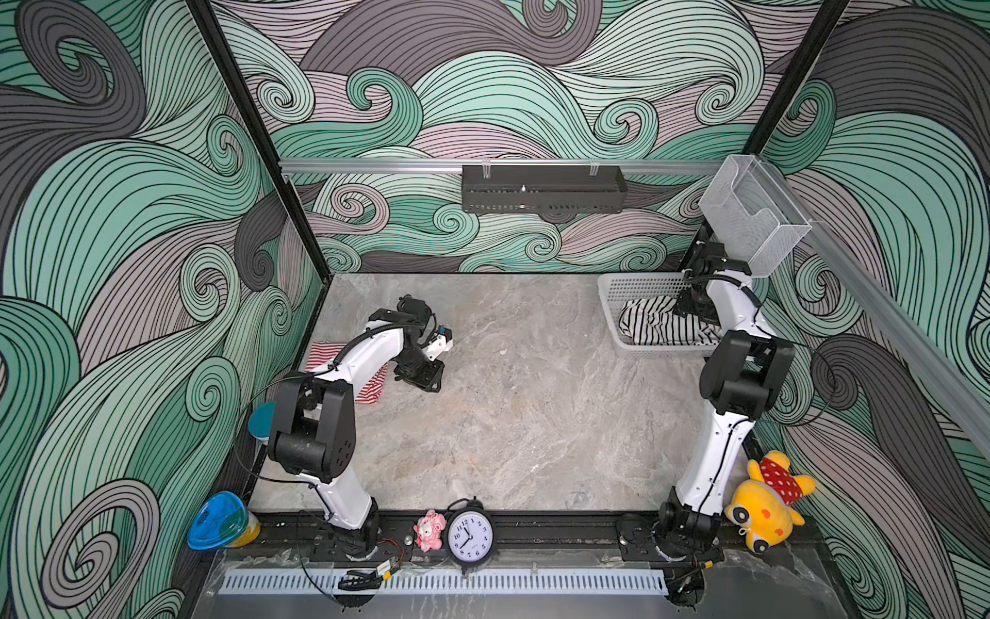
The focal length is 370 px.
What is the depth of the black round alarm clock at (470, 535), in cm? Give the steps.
Real size ≈ 10.1 cm
Opposite edges: (444, 535), (496, 535)
Size in the image = 496 - 444 = 52 px
Depth = focal length * real size / size in the image = 370 * 10.1 / 52 = 71.9 cm
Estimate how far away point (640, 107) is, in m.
0.874
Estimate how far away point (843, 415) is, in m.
0.718
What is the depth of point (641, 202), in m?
1.072
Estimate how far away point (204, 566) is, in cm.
72.3
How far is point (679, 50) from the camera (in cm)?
78.7
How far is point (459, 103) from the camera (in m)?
0.869
